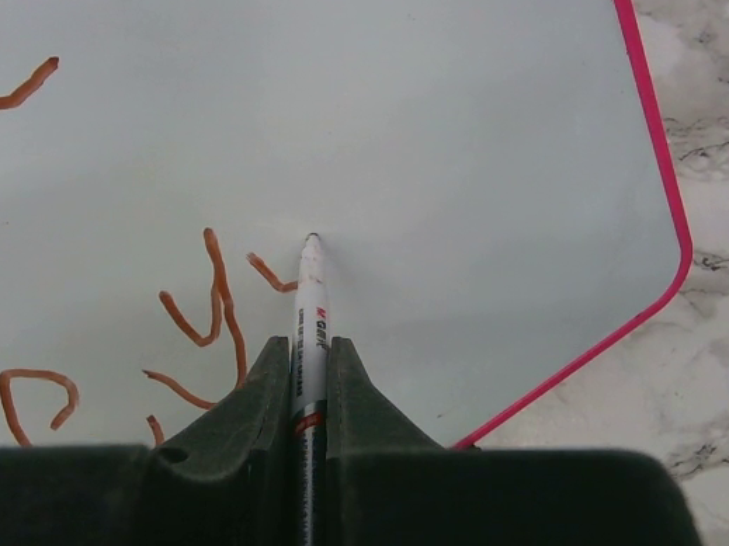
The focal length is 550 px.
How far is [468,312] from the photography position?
8.37 inches

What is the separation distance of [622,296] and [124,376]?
196mm

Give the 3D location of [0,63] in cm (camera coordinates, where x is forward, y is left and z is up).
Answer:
(13.3, 9.1, 5.2)

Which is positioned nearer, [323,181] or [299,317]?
[299,317]

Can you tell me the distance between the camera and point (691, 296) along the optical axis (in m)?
0.288

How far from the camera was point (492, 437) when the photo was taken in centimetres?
28.4

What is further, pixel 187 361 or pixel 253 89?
pixel 187 361

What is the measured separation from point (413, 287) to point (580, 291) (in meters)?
0.072

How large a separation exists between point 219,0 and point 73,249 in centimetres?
8.2

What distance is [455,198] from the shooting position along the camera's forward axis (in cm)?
18.8

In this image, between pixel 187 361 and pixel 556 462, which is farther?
pixel 187 361

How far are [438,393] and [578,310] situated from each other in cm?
6.6

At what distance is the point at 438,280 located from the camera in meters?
0.201

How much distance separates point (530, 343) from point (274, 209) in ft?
0.401

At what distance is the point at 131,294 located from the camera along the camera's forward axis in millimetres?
169

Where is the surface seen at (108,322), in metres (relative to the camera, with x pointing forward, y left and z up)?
(0.172, 0.082, -0.016)

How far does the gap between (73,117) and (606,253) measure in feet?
0.620

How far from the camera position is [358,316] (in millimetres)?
201

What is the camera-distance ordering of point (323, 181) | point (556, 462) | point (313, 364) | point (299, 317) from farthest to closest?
1. point (323, 181)
2. point (299, 317)
3. point (313, 364)
4. point (556, 462)

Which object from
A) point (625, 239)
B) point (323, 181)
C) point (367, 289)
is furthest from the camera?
point (625, 239)

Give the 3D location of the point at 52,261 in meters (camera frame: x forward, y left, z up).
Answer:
(0.158, 0.092, 0.003)

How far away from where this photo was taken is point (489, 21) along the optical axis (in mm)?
166

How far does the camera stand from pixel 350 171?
17.4 cm
